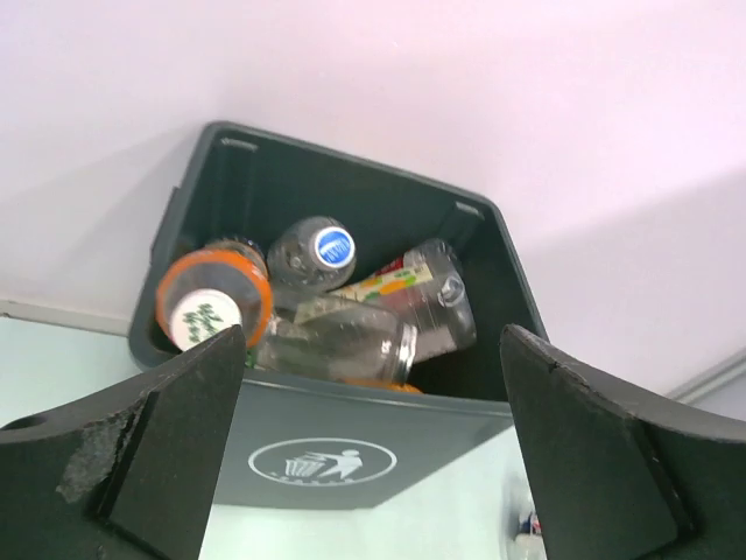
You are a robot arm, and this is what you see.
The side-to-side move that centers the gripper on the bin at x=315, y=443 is 4.8 centimeters to the left.
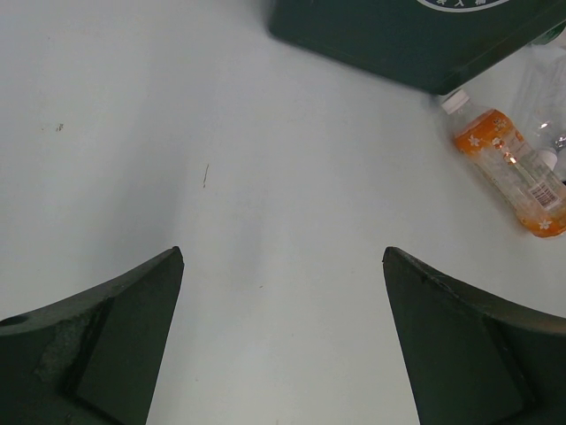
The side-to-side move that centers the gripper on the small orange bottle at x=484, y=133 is 24.2 centimeters to the right.
